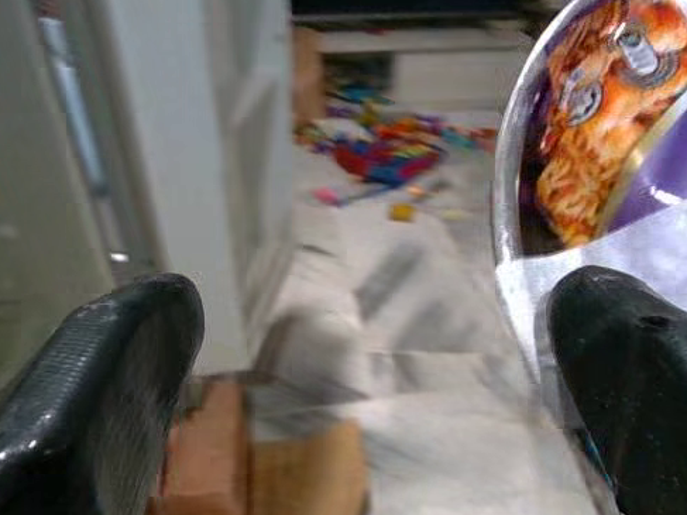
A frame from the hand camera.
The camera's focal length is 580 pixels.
Question: Please give distance of the surface at column 191, row 212 from the surface at column 122, row 305. A rough figure will do.
Answer: Approximately 0.60 meters.

Question: Which is the more distant of the surface at column 191, row 212 and the surface at column 467, row 486?
Answer: The surface at column 467, row 486.

Question: Camera-to-surface at column 648, row 500 range? A rough figure will do.
Answer: Approximately 0.07 meters.

Question: how far is the surface at column 268, row 401 from the surface at column 488, row 503 in real life
A rough figure will do.
Answer: Approximately 0.44 meters.

Question: Estimate the distance between the camera and the surface at column 488, row 503. A rough figure will do.
Answer: Approximately 0.92 meters.

Question: Would the surface at column 268, row 401 be more than 0.5 meters from the camera in this shot?
Answer: Yes.

Question: Where along the depth axis is the surface at column 122, row 305, counting from the camera? A rough figure will do.
Answer: Approximately 0.08 meters.

Question: How far back from the lens is the surface at column 109, row 398? A rough figure will do.
Answer: Approximately 0.06 meters.

